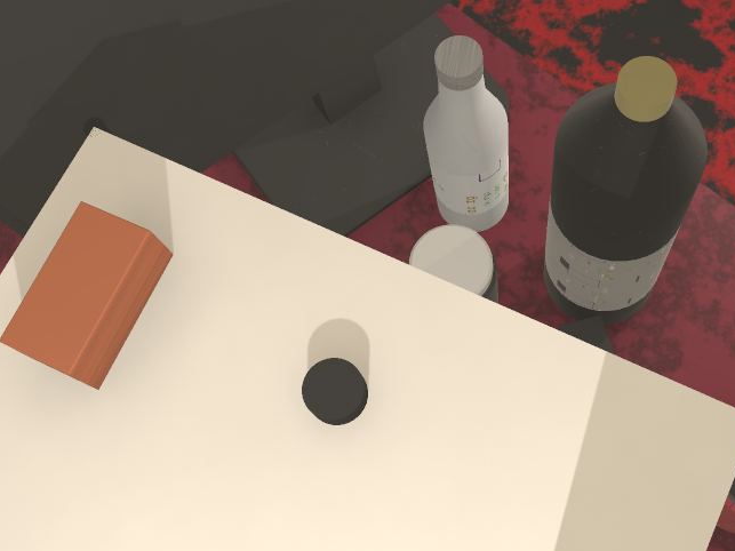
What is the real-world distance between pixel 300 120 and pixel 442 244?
239mm

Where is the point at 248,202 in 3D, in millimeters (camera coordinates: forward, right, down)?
(510, -61, -37)

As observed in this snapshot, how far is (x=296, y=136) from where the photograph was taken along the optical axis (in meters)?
0.86

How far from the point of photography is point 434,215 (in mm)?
829

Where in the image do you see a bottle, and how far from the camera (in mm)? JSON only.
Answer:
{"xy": [466, 140], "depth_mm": 672}

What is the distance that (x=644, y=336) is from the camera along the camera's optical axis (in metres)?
0.77

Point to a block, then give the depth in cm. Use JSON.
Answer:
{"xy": [88, 295], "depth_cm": 46.7}

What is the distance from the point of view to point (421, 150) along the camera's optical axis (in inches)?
33.00

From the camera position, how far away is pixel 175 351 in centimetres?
49.0

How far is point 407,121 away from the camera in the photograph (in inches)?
33.40

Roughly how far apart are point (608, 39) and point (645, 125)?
1210mm

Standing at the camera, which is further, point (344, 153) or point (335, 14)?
point (344, 153)

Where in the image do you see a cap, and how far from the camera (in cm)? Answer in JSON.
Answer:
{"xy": [335, 391], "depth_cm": 45.8}

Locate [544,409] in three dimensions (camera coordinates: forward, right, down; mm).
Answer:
(456, 82, 62)

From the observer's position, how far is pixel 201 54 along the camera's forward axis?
2.157 ft

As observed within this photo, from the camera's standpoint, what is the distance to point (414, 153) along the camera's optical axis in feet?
2.75

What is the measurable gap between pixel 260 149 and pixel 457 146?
0.24 meters

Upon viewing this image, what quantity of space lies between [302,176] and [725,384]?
0.38 meters
